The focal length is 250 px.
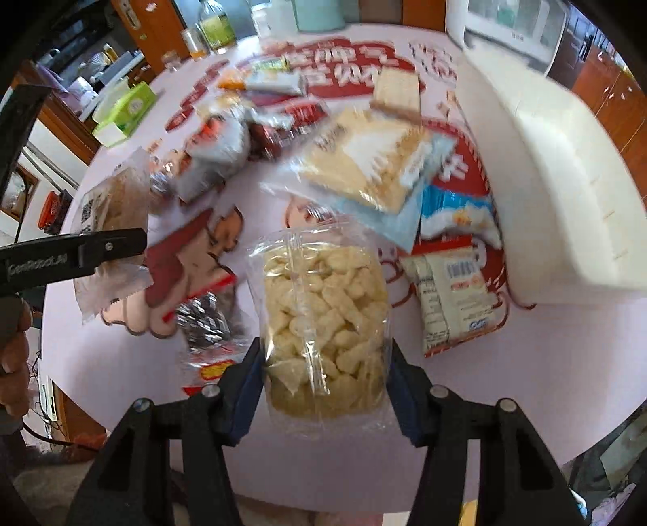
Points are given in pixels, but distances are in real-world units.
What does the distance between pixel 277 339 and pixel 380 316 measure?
45 mm

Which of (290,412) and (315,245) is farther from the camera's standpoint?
(315,245)

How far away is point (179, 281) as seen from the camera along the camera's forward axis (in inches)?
7.84

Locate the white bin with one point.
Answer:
[549,178]

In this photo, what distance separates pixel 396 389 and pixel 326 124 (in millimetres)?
216

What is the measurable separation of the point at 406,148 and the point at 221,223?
0.176 m

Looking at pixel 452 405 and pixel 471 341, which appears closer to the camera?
pixel 452 405

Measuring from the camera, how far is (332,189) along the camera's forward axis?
177 millimetres

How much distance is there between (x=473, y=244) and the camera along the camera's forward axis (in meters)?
0.179

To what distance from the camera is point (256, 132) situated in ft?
0.698

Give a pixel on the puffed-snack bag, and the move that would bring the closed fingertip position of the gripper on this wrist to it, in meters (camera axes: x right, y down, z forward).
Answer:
(324, 311), offset (-0.001, -0.023, -0.026)

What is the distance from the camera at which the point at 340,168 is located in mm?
178

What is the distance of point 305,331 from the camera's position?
0.332ft

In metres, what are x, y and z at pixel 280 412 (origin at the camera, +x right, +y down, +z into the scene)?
(-0.019, 0.059, 0.097)

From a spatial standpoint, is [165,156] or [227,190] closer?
[227,190]

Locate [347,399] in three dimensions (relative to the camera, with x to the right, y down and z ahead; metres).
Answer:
(0.010, 0.050, 0.094)

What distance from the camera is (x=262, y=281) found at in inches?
4.48

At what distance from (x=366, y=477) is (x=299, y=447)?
2.20 inches

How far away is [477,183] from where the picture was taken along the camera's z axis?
19.4 cm
